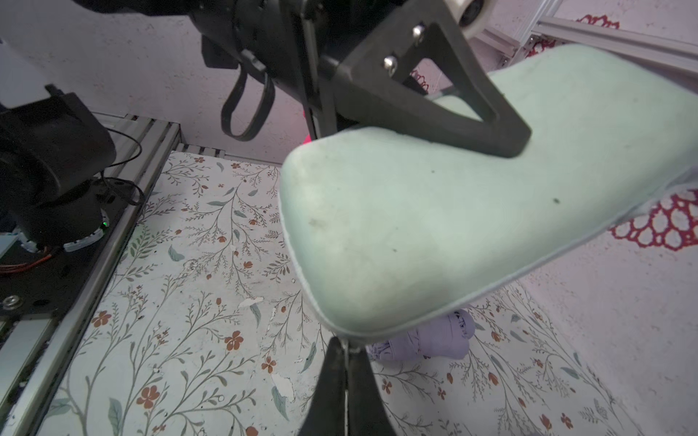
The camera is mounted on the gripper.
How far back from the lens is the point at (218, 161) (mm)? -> 490 millimeters
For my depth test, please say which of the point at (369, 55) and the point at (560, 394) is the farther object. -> the point at (560, 394)
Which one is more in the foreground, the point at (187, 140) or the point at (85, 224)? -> the point at (85, 224)
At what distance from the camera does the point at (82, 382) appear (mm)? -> 212 millimeters
